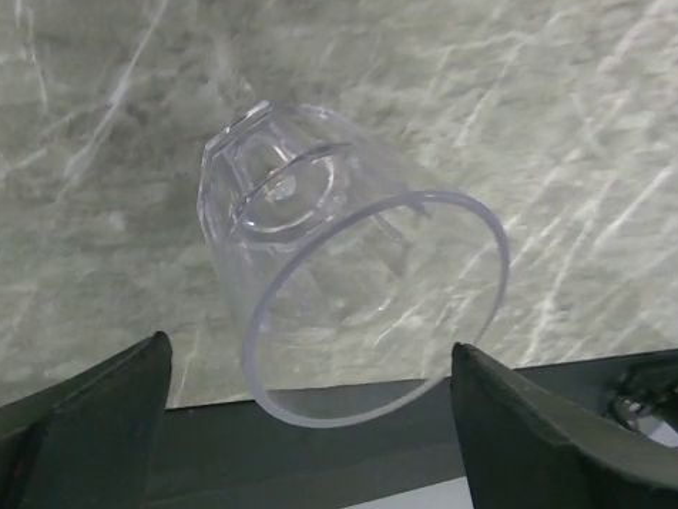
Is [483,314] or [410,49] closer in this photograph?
[410,49]

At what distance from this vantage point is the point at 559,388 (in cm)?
44.0

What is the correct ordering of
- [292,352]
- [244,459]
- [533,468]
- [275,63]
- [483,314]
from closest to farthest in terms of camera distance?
[533,468] → [275,63] → [292,352] → [244,459] → [483,314]

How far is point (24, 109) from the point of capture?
0.554ft

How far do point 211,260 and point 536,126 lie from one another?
0.16 metres

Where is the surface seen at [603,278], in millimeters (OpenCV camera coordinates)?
(177, 16, 373)

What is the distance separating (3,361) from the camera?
0.21 meters

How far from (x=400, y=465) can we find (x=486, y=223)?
199 mm

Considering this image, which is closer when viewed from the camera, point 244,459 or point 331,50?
point 331,50

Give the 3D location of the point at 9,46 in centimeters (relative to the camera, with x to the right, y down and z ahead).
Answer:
(-9.3, -5.9, 15.8)

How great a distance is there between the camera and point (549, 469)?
79 millimetres

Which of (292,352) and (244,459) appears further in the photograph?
(244,459)

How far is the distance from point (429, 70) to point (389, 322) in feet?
0.45

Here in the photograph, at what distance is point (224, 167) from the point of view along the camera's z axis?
0.21 m

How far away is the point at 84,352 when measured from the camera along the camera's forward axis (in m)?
0.23

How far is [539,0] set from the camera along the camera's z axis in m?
0.23

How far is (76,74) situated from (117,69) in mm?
12

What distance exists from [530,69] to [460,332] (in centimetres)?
15.8

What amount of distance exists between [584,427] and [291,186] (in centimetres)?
15.9

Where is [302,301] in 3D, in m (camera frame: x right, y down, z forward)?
(-0.017, 0.023, 0.265)

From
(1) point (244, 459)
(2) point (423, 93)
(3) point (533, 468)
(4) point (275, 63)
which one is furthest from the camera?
(1) point (244, 459)

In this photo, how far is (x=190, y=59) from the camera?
18.2 centimetres

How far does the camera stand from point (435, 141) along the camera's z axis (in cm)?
24.5
